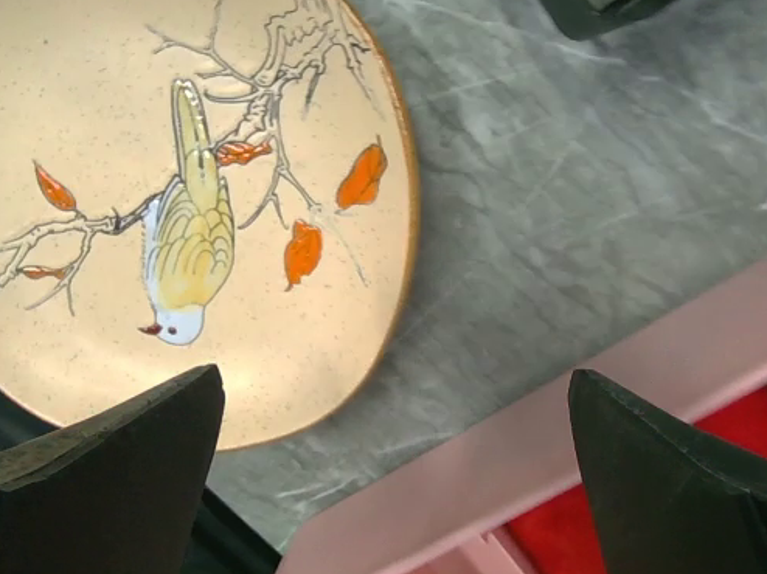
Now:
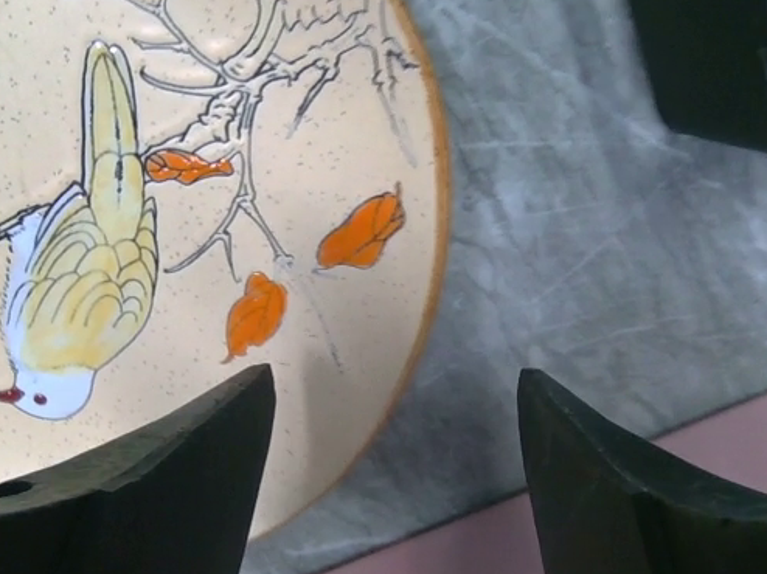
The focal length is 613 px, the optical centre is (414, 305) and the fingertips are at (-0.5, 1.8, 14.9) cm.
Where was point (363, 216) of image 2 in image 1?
[361, 165]
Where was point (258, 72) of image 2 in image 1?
[276, 78]
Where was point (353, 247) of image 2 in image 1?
[359, 190]
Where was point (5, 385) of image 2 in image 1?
[150, 322]
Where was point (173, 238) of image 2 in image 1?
[240, 203]
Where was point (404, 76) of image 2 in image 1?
[364, 58]
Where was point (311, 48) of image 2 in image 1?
[305, 54]
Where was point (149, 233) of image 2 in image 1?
[225, 202]
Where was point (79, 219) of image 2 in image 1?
[181, 199]
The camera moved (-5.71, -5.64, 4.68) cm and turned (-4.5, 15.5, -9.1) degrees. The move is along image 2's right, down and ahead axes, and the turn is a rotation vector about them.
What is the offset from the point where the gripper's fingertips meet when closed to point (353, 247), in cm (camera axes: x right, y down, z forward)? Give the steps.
In image 1: (359, 190)
Lens distortion: small
With the camera's turn undone = (359, 190) rotated by (4.5, -15.5, 9.1) degrees = (206, 109)
Disparity in x = 206 - 353 = -147 px
Pixels from centre = 206 - 414 = -208 px
Depth = (focal length * move right - pixels from centre * move ahead) / disparity = (613 * (-5.71) - (-208) * 4.68) / (-147) = (-3500.23 - (-973.44)) / (-147) = -2526.79 / (-147) = 17.2 cm
Right of the camera = (x - centre x) * depth / focal length = (353 - 414) * 17.2 / 613 = -1.7 cm
Down from the camera = (y - centre y) * depth / focal length = (247 - 305) * 17.2 / 613 = -1.6 cm
From the fingertips = (right, down, depth) - fingertips = (-1.7, -1.6, 17.2) - (-0.5, 1.8, 14.9) = (-1.2, -3.4, 2.3) cm
Would the fingertips close on that exact spot? no
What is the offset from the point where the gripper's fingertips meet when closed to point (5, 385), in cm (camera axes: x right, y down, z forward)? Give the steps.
In image 1: (150, 322)
Lens distortion: small
With the camera's turn undone = (150, 322) rotated by (4.5, -15.5, 9.1) degrees = (-75, 208)
Disparity in y = 208 - 385 = -177 px
Pixels from centre = 208 - 305 = -97 px
Depth = (focal length * move down - pixels from centre * move ahead) / disparity = (613 * (-5.64) - (-97) * 4.68) / (-177) = (-3457.32 - (-453.96)) / (-177) = -3003.36 / (-177) = 17.0 cm
Right of the camera: about -11.5 cm
Down from the camera: about 2.3 cm
From the fingertips = (right, down, depth) - fingertips = (-11.5, 2.3, 17.0) - (-0.5, 1.8, 14.9) = (-11.0, 0.5, 2.1) cm
Would the fingertips close on that exact spot? no
